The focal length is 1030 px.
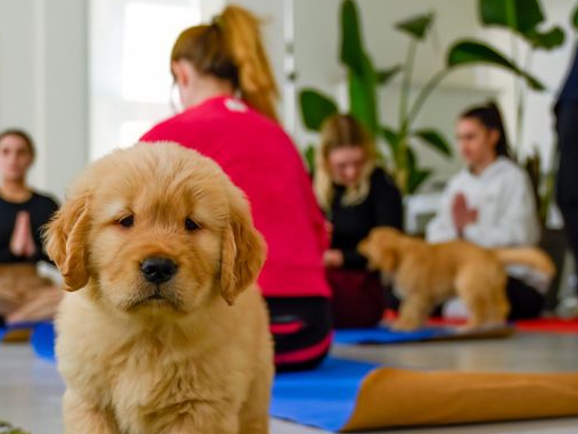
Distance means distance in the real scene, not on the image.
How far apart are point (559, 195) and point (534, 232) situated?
1.13 metres

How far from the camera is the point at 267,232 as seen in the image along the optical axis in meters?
3.11

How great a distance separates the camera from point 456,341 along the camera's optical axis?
5.02 metres

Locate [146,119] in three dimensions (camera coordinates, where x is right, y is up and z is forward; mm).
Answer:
(-1587, 1091, 11700)

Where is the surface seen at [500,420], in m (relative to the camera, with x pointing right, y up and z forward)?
(0.54, -0.52, 2.61)

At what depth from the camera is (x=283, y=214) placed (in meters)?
3.12

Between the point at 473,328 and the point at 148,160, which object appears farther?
the point at 473,328

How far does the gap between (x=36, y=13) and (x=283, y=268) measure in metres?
8.97

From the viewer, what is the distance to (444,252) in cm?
541

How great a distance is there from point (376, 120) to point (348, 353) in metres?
5.21

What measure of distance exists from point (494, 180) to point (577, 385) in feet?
10.9

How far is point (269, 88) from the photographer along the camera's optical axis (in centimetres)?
309

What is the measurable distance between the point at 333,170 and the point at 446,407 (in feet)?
11.3

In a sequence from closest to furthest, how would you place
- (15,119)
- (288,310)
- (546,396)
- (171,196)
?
(171,196), (546,396), (288,310), (15,119)

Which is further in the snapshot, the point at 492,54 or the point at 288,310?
the point at 492,54

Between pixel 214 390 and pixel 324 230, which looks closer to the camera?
pixel 214 390

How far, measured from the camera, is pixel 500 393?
255 centimetres

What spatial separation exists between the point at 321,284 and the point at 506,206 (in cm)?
282

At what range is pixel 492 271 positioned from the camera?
5.32m

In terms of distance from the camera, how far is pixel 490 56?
795cm

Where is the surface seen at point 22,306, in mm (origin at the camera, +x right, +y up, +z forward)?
(-1483, -502, 5877)

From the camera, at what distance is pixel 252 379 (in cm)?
177

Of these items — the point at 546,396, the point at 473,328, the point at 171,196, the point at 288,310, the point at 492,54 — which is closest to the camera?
the point at 171,196
